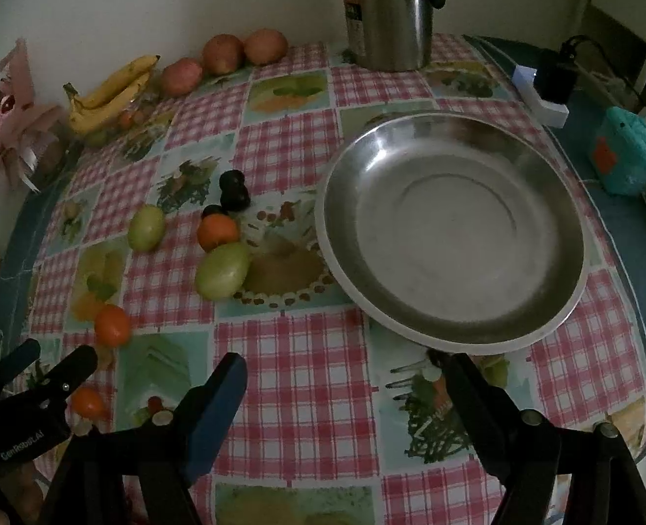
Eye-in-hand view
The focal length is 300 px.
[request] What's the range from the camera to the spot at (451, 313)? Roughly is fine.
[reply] Depth: 0.21 metres.
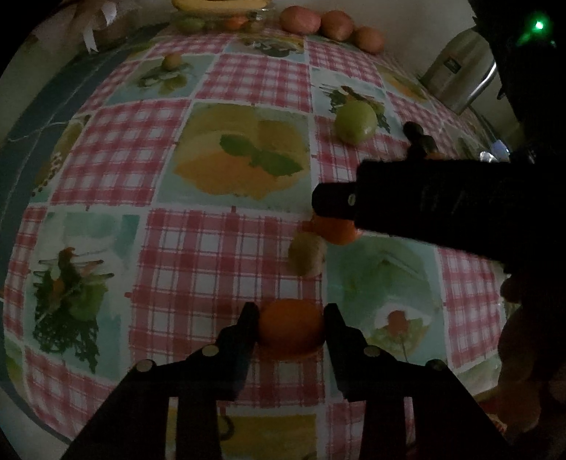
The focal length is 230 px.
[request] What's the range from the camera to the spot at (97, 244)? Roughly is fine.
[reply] Depth: 0.12 metres.
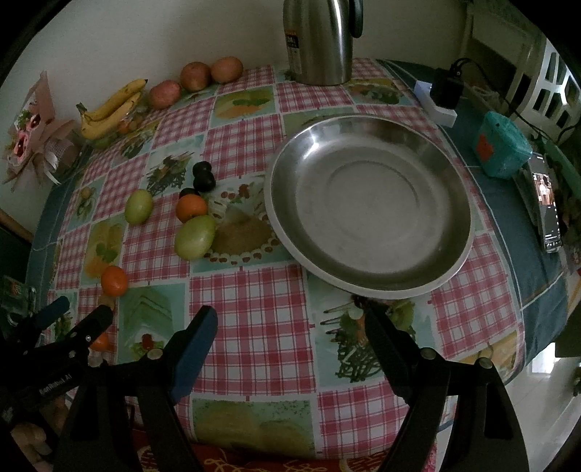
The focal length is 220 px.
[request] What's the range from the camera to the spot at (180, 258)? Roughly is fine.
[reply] Depth: 0.24 metres.
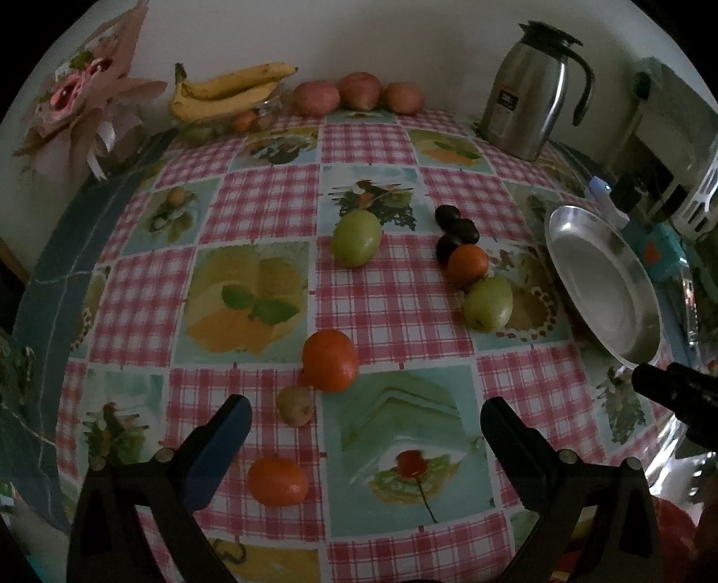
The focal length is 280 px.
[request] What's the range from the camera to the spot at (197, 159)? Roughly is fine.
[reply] Depth: 0.31 metres.
